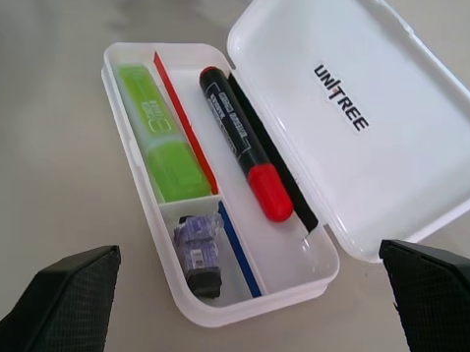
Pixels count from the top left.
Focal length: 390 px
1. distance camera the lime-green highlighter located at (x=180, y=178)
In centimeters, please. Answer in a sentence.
Looking through the camera, the lime-green highlighter located at (x=180, y=178) is about 20.9 cm away.
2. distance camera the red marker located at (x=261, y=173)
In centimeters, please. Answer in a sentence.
Looking through the camera, the red marker located at (x=261, y=173) is about 22.6 cm away.
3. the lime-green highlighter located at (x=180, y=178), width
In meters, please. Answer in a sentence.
The lime-green highlighter located at (x=180, y=178) measures 0.026 m across.
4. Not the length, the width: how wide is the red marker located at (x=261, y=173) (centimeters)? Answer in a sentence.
The red marker located at (x=261, y=173) has a width of 1.7 cm.
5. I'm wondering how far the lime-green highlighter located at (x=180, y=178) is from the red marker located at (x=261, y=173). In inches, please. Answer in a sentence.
The actual distance between the red marker located at (x=261, y=173) and the lime-green highlighter located at (x=180, y=178) is close to 1.9 in.
